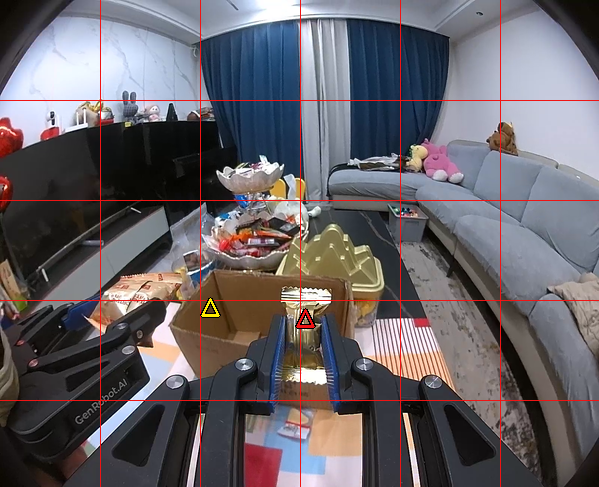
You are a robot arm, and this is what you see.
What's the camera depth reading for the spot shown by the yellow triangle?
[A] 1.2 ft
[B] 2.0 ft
A

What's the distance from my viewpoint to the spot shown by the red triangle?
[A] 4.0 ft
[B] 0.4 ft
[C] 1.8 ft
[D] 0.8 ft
B

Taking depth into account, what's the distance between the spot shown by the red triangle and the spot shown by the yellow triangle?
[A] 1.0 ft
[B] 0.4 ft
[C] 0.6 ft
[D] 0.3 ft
A

